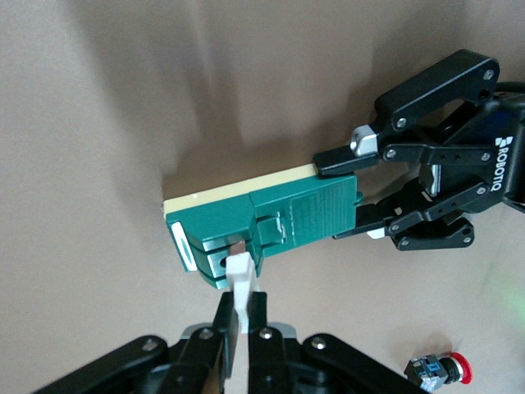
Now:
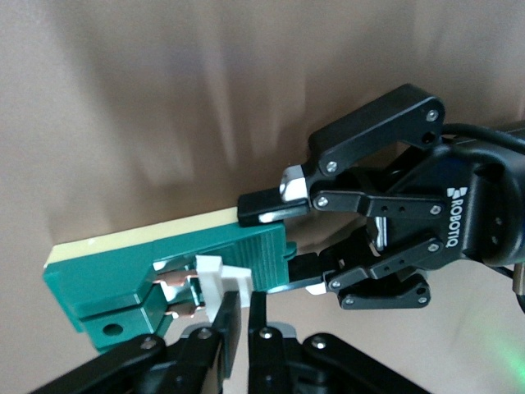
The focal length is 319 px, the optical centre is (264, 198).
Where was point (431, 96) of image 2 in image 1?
[489, 58]
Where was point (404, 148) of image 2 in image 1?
[450, 108]
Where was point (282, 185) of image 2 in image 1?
[353, 143]
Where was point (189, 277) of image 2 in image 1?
[279, 221]
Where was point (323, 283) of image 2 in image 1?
[383, 228]
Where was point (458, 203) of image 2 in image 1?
[503, 151]
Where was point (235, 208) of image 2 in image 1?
[312, 164]
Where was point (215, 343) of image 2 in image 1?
on the gripper
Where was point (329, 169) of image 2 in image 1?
[399, 125]
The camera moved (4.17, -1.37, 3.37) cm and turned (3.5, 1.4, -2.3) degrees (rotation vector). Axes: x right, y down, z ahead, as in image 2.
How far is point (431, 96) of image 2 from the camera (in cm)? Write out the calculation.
Same point in image 1: (489, 58)
Lens distortion: small
Corrected for the turn = (489, 58) rotated by (-3.5, -1.4, 2.3) degrees = (477, 91)
Disparity in x = 477 - 431 = 46 px
Pixels from centre = 477 - 264 = 213 px
Depth = (focal length × move right - pixels from centre × move ahead) / disparity = (319 × 4.17 - 213 × 3.37) / 46 = (1330.23 - 717.81) / 46 = 612.42 / 46 = 13.3 cm
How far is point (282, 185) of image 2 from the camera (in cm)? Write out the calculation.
Same point in image 1: (353, 143)
Lens distortion: small
Corrected for the turn = (353, 143) rotated by (-3.5, -1.4, 2.3) degrees = (346, 167)
Disparity in x = 346 - 282 = 64 px
Pixels from centre = 346 - 264 = 82 px
Depth = (focal length × move right - pixels from centre × move ahead) / disparity = (319 × 4.17 - 82 × 3.37) / 64 = (1330.23 - 276.34) / 64 = 1053.89 / 64 = 16.5 cm
